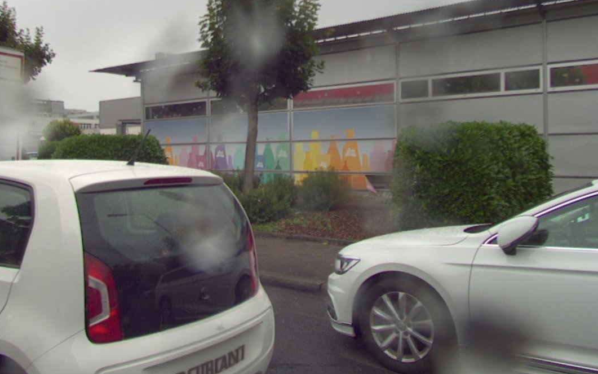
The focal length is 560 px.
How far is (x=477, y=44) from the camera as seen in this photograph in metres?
15.6

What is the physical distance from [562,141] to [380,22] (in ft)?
17.5

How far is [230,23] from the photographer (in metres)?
12.4

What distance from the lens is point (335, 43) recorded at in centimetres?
1772

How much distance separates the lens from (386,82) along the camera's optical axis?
55.8ft

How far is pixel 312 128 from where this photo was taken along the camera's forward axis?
18465 mm

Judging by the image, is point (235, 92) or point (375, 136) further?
point (375, 136)

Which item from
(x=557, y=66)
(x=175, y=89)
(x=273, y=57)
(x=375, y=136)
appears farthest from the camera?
(x=175, y=89)

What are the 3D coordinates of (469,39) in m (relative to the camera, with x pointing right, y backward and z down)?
(4.46, -15.70, -3.84)

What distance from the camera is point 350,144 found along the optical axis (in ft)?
58.3

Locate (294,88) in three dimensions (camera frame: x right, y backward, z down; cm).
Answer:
(-12, -1310, -223)

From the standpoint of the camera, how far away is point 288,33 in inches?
536

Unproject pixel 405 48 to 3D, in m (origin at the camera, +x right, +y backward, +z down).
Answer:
(3.00, -16.67, -3.89)

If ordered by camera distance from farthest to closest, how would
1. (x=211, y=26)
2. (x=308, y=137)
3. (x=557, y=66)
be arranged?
(x=308, y=137) > (x=557, y=66) > (x=211, y=26)

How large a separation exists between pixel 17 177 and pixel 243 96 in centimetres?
1070

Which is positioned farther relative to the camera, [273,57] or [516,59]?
[516,59]

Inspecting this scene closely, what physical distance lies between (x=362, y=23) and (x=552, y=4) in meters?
4.59

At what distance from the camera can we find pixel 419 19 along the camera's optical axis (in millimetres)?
15851

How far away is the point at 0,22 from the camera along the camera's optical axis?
18617 millimetres

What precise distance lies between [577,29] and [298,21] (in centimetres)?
682

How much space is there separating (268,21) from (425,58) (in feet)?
20.6

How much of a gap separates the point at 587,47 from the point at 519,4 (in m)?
1.81
